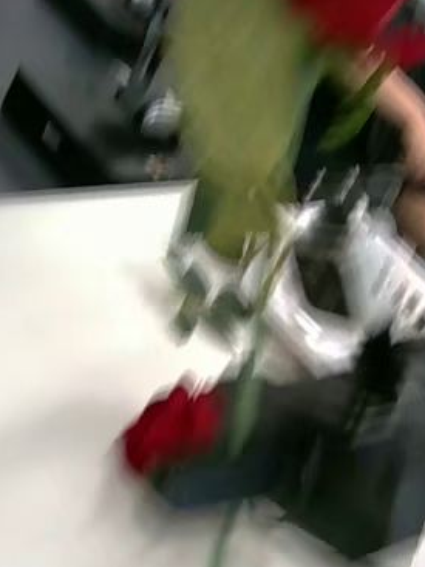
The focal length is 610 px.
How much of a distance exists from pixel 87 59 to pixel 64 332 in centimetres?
311.9

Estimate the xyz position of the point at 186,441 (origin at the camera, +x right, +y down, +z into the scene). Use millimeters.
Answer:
(-12, 74, 277)

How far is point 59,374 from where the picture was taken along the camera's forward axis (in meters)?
0.45

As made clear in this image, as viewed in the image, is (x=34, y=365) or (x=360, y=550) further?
(x=34, y=365)

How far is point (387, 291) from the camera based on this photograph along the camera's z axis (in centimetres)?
24.8

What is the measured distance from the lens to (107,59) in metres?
3.47

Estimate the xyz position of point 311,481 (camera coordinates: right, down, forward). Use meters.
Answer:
(0.043, 0.087, 0.257)

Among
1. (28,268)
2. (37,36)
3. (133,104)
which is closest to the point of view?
(28,268)

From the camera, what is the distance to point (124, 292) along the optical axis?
0.58 m

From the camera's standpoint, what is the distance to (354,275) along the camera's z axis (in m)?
0.24

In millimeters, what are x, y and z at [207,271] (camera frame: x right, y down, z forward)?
(-5, -13, 718)

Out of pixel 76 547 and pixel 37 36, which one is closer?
pixel 76 547

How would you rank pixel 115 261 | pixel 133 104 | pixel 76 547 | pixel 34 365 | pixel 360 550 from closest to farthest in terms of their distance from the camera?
pixel 360 550 < pixel 76 547 < pixel 34 365 < pixel 115 261 < pixel 133 104

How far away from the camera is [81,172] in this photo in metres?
2.14

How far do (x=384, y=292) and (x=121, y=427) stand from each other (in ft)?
0.86

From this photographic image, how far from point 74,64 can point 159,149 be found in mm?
972

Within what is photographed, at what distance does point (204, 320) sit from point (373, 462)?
398 millimetres

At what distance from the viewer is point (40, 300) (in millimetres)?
496

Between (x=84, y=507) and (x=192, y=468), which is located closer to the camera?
(x=192, y=468)

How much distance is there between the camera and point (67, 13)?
3.54 m

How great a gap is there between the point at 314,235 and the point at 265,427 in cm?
8.9

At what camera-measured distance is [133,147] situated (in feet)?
7.74

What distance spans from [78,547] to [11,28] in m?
3.08
